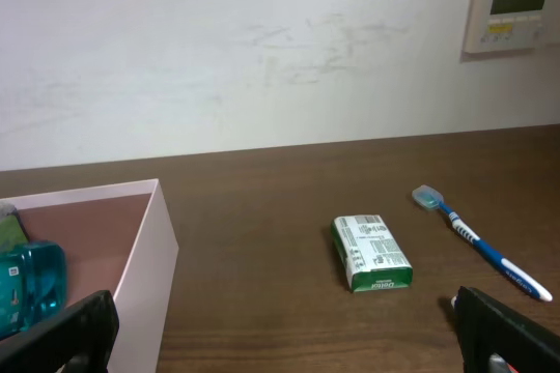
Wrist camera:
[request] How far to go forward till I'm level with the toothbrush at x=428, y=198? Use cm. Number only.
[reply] 30.5
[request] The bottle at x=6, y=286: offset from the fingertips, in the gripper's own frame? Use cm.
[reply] left 21.7, down 11.3, forward 13.5
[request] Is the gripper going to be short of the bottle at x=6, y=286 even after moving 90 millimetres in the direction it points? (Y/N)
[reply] Y
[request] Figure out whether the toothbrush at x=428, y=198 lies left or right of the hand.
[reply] right
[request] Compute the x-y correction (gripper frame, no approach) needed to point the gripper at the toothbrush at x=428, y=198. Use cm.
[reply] right 18.8, down 11.8
